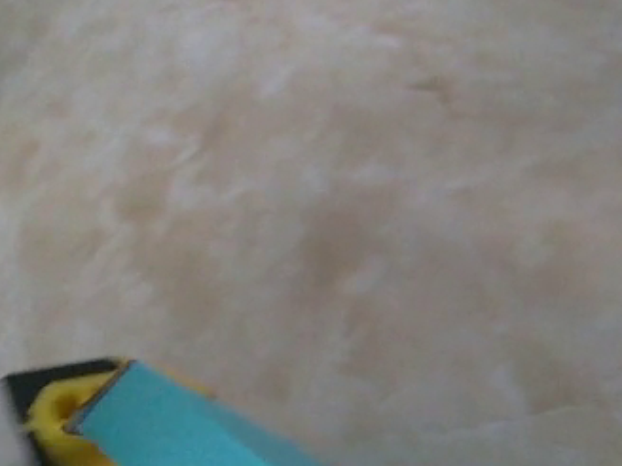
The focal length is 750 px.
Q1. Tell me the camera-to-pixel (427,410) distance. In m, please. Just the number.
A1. 0.322

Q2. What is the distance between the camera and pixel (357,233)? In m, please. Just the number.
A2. 0.373

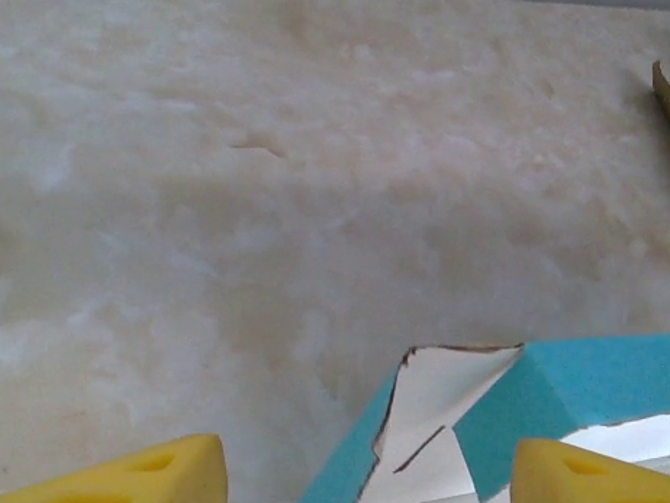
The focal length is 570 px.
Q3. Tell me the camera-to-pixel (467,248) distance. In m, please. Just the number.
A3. 0.319

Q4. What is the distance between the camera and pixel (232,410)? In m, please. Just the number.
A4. 0.242

